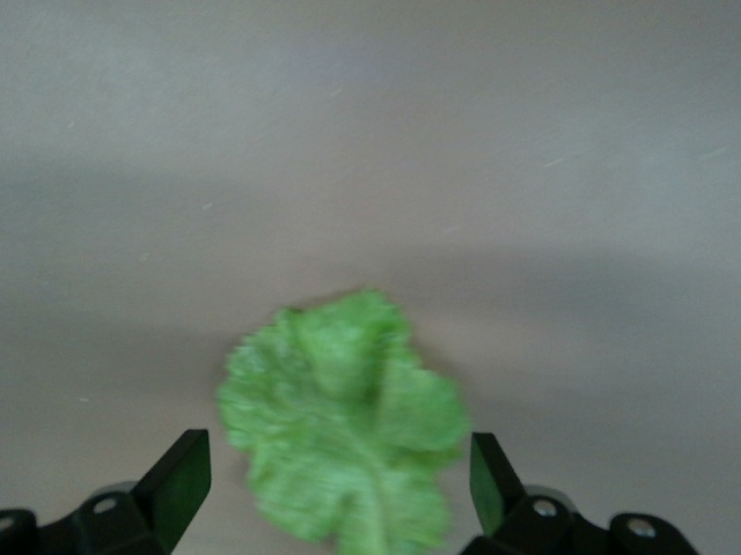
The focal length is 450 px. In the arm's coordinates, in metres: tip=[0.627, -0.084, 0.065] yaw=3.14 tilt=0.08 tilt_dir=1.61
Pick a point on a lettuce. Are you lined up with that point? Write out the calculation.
Lettuce: at (349, 430)
Going straight down, the gripper lands at: (349, 383)
Gap right in the image ~ -0.001 m
Gap up in the image ~ -0.025 m
Image right, in the arm's axes = (cos(yaw), sin(yaw)) = (cos(3.14), sin(3.14)) = (-1.000, 0.002)
Image up, in the arm's axes = (-sin(yaw), cos(yaw)) = (-0.002, -1.000)
Move = gap right * image right + gap up * image up = -0.001 * (-1.000, 0.002) + (-0.025) * (-0.002, -1.000) = (0.001, 0.025) m
New position = tip + move = (0.627, -0.084) + (0.001, 0.025) = (0.628, -0.059) m
Distance to move = sqrt(0.001**2 + 0.025**2) = 0.025 m
Lined up (within 0.02 m)? 0.025 >= 0.02, so no
